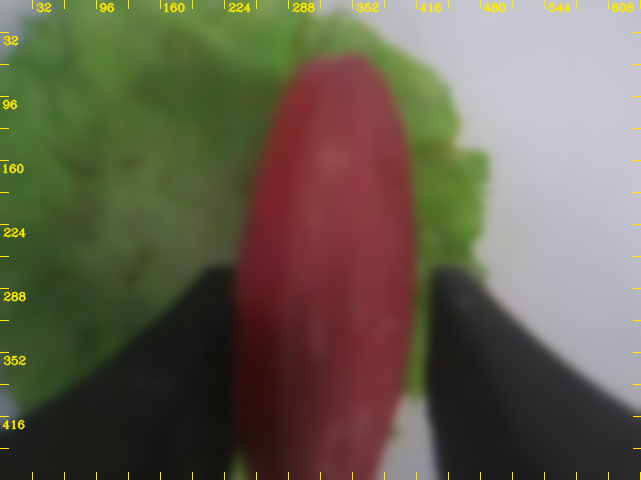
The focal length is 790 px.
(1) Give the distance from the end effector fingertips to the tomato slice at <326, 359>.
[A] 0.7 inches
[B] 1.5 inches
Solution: A
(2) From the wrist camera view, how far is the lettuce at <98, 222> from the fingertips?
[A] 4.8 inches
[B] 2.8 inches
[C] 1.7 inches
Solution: B
